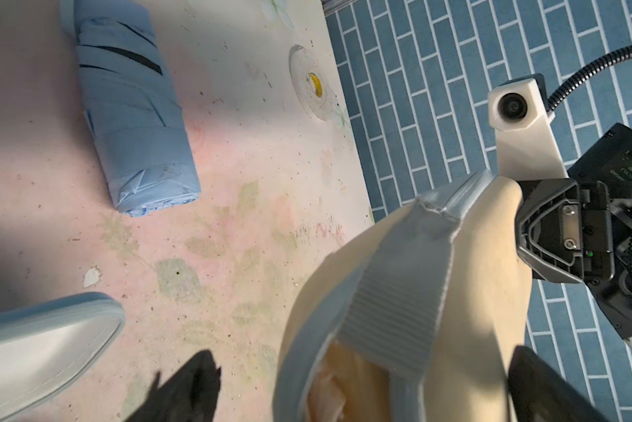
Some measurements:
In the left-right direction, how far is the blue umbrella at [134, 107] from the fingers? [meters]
left by 0.16 m
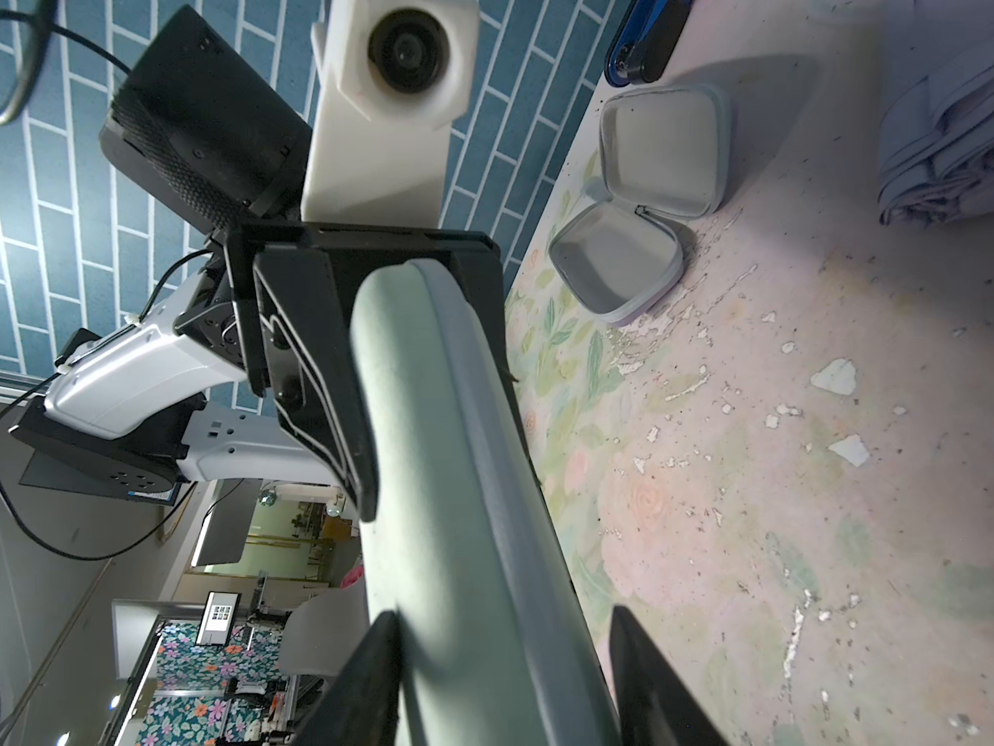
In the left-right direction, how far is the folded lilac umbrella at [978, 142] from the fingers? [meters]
right by 0.18 m
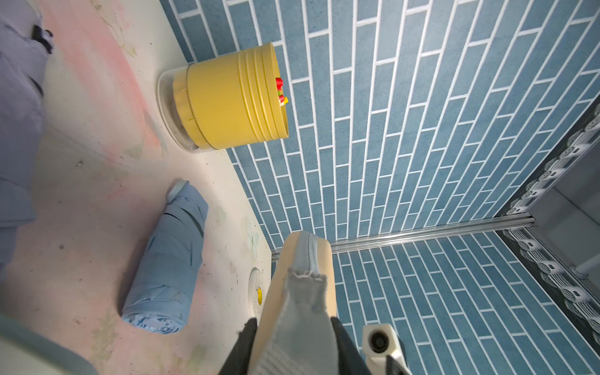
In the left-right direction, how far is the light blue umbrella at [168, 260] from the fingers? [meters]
left by 0.12 m
